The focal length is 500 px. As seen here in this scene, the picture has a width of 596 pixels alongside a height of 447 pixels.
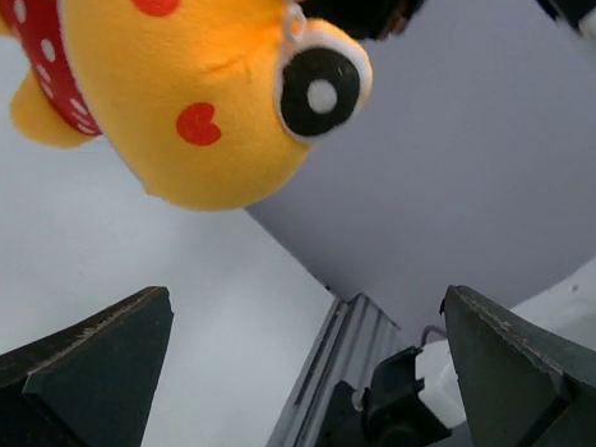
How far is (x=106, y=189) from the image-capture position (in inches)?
22.50

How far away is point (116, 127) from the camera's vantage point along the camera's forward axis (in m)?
0.16

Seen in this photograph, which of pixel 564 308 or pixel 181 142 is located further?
pixel 564 308

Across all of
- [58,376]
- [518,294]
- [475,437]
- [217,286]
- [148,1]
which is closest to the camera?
[58,376]

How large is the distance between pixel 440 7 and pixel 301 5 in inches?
17.84

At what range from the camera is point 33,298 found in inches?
16.74

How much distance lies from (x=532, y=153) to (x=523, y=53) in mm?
126

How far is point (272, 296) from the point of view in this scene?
0.64m

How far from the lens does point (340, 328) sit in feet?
2.31

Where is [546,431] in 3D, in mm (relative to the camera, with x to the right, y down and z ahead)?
(41, 34, 79)

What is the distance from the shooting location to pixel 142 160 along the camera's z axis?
6.48 inches

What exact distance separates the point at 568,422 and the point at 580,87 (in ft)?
2.06

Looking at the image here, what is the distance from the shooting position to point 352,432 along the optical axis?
471mm

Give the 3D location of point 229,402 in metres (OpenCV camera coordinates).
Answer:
(-0.067, 0.175, 0.484)

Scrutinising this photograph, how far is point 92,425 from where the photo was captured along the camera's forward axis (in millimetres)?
102

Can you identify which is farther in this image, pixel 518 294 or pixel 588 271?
pixel 518 294

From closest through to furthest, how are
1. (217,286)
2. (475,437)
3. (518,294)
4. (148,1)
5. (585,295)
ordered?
1. (475,437)
2. (148,1)
3. (585,295)
4. (217,286)
5. (518,294)

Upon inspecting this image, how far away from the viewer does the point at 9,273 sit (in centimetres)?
42.5

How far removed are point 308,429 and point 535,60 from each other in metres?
0.51

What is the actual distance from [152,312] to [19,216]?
1.306 feet

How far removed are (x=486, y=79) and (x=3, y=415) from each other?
645mm

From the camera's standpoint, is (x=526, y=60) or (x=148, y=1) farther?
(x=526, y=60)

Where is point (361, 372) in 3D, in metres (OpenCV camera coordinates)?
(0.085, 0.198, 0.654)
